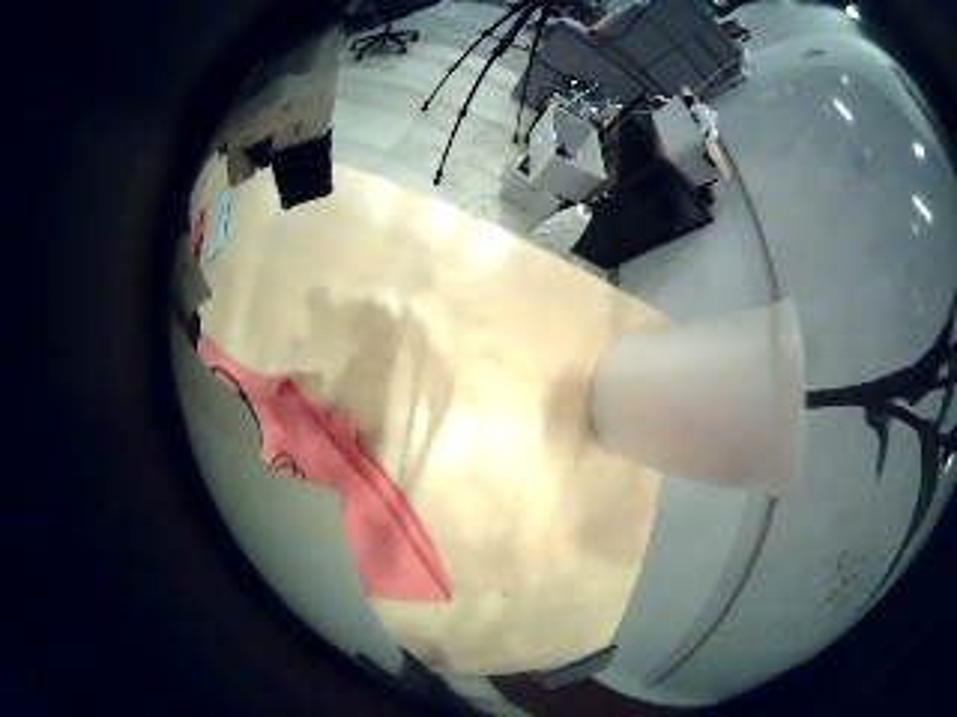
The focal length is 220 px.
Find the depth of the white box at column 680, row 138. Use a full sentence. In camera coordinates, the white box at column 680, row 138 has a depth of 0.60m.
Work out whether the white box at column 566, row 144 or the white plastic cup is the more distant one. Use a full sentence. Seen from the camera, of the white box at column 566, row 144 and the white plastic cup the further one is the white box.
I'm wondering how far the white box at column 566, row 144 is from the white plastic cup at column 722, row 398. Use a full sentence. The white box at column 566, row 144 lies at a distance from the white plastic cup at column 722, row 398 of about 1.38m.
